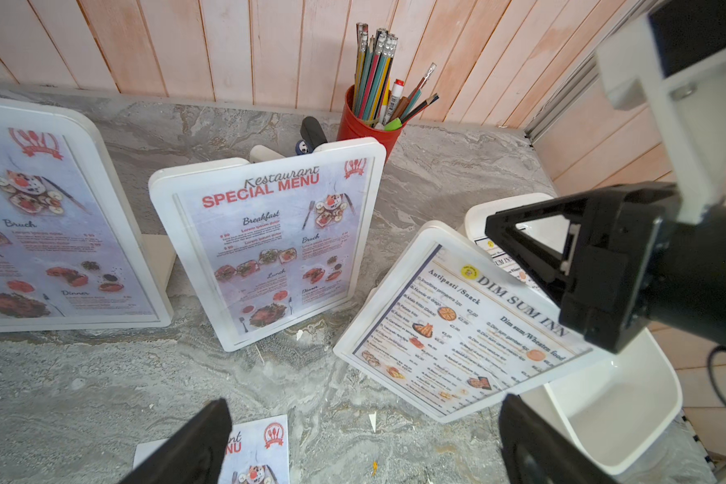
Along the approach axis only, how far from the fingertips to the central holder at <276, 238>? 14.8 centimetres
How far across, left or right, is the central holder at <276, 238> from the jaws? left by 7.2 centimetres
